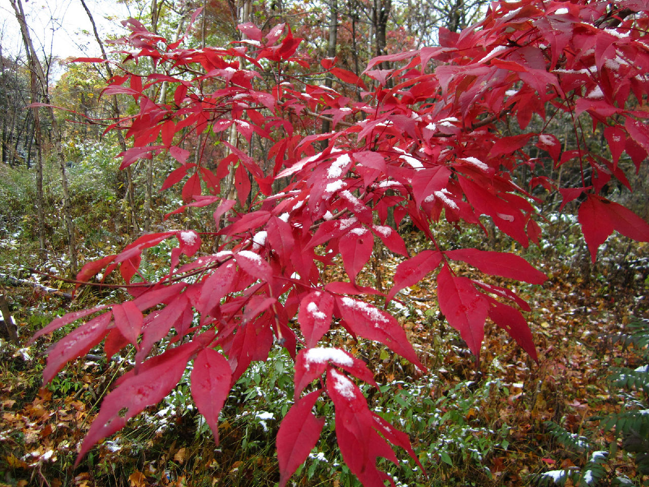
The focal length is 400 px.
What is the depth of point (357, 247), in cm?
33.9
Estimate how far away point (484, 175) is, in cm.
37.3
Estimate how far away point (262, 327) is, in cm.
37.2
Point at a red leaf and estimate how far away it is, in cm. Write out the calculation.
Pixel: (136, 395)
Edges: (74, 463), (194, 346)
Span in the image = √((194 − 74)² + (463 − 346)²) = 168 px
Actual span ≈ 11.0 cm
Depth = focal length × actual span ÷ span in the image = 400 × 11.0 ÷ 168 = 26.2 cm
